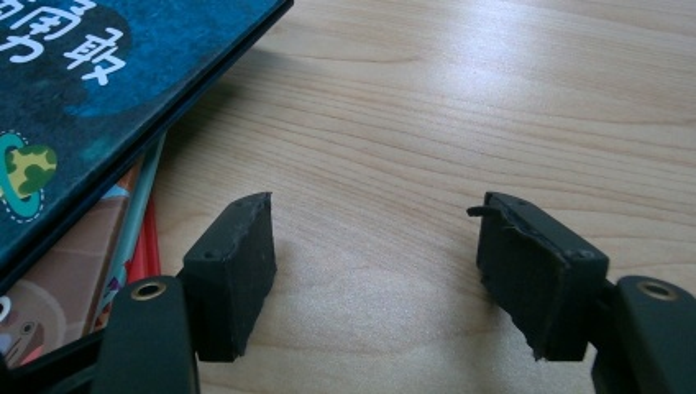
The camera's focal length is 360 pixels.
Query: which one closer to camera, the spot at pixel (224, 181) or the spot at pixel (399, 366)?
Result: the spot at pixel (399, 366)
Query: I wonder if the spot at pixel (352, 250) is further away from the camera than the spot at pixel (84, 304).
Result: yes
Query: Looking at this photo, what's the depth of the spot at pixel (71, 18)?
Result: 11.9 centimeters
Query: I'd like to know the distance between the spot at pixel (399, 366) and the spot at pixel (352, 250).
Result: 3.5 centimeters
Query: From where this photo was taken, how far away is the spot at pixel (173, 58)?
Result: 10.9 centimeters
Query: Depth reading at the spot at pixel (491, 283)?
Result: 9.6 centimeters
